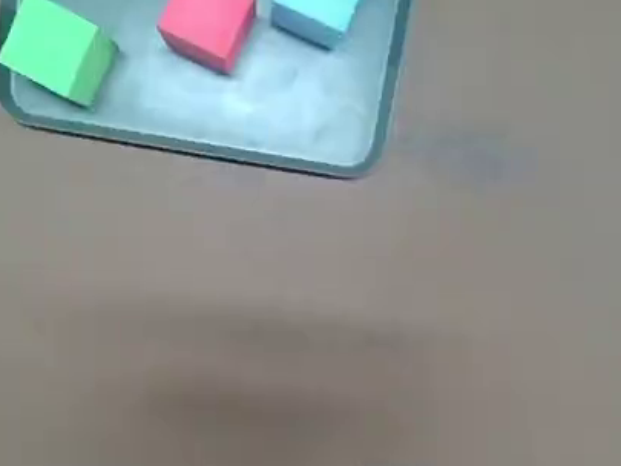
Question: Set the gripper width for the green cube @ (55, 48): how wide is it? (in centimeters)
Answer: approx. 8.0 cm

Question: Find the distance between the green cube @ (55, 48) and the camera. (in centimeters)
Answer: approx. 46.1 cm

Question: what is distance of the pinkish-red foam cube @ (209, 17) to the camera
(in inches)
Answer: approx. 18.2 in

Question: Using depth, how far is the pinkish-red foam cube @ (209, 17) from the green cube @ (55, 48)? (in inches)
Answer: approx. 4.8 in

